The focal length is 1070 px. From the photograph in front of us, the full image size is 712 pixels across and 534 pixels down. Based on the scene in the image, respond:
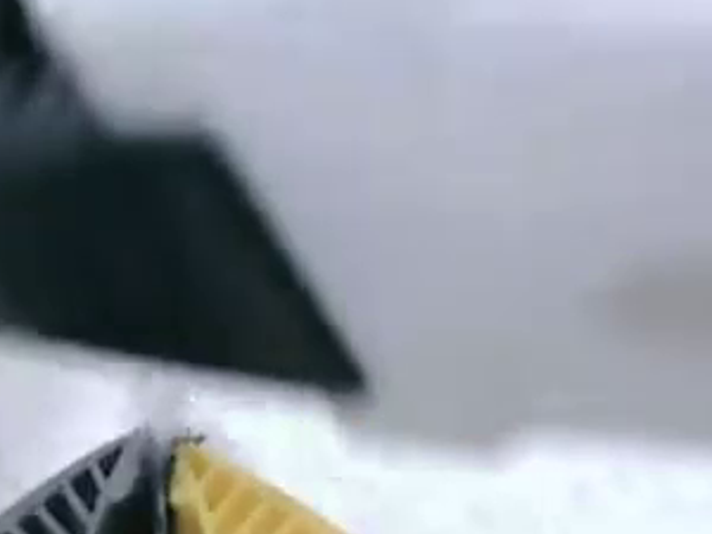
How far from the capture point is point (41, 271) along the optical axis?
55mm

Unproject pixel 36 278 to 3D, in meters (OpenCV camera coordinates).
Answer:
(-0.017, 0.001, 0.056)

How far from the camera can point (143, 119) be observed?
0.045m

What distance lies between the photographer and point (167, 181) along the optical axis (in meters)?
0.047

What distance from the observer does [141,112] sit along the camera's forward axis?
0.045 meters

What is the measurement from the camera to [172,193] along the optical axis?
48 millimetres

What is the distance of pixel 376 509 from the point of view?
0.205 meters

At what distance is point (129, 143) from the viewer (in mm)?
46

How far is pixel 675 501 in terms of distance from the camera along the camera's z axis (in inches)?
7.82

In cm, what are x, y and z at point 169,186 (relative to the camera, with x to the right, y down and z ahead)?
(-0.8, -0.4, 4.7)

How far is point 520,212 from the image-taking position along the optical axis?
4.4 cm

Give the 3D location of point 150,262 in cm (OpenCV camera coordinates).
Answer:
(-1.0, 0.0, 5.2)
